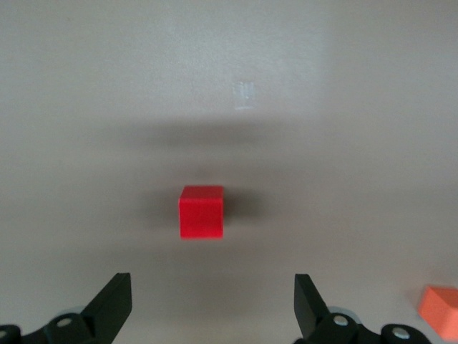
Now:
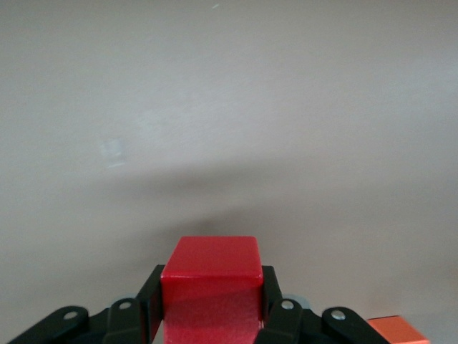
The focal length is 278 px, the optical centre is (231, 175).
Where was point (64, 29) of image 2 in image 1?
out of view
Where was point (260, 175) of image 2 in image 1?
[371, 139]
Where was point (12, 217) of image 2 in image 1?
[143, 140]
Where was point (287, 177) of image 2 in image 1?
[395, 145]
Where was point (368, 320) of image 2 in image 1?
[429, 287]
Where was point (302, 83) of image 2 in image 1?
[438, 52]
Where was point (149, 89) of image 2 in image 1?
[289, 36]
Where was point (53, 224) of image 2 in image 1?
[176, 153]
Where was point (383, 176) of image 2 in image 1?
out of view
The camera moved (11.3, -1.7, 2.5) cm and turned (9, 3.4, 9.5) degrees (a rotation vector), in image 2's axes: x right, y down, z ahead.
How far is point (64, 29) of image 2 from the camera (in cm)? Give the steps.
Same point in image 1: out of view, so can't triangulate
Depth by eye ≈ 28.4 cm
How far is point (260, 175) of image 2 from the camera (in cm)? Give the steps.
Same point in image 1: (371, 139)
Lens distortion: small
With the camera's turn undone = (371, 139) rotated by (-9, -3.4, -9.5) degrees = (345, 163)
Parallax in x = 345 − 260 = 85 px
Pixels from centre = 345 − 231 = 114 px
Depth = (focal length × move right − pixels from centre × move ahead) ÷ parallax = (278 × 11.3 − 114 × 2.5) ÷ 85 = (3141.4 − 285) ÷ 85 = 2856.4 ÷ 85 = 33.6 cm
